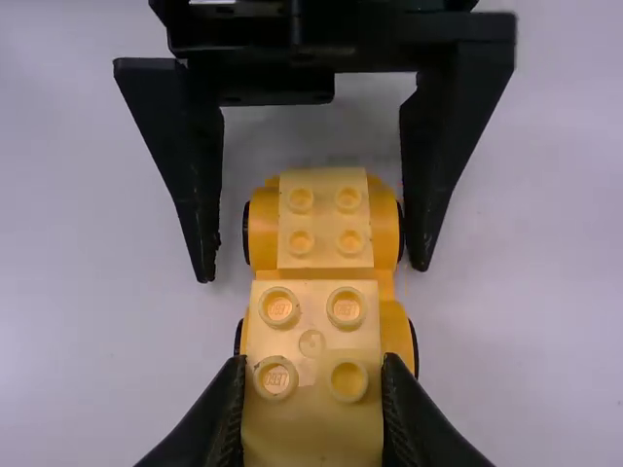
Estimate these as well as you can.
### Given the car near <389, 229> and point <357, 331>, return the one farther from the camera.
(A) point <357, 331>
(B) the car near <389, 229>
B

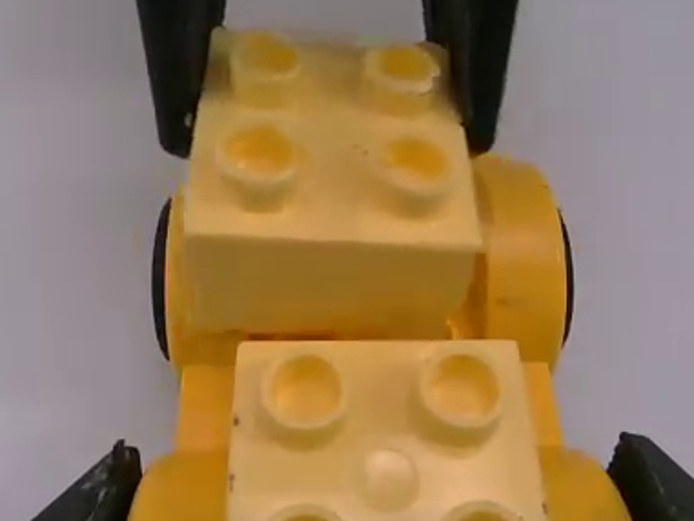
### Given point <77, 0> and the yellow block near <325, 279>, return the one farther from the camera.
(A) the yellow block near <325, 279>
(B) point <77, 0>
B

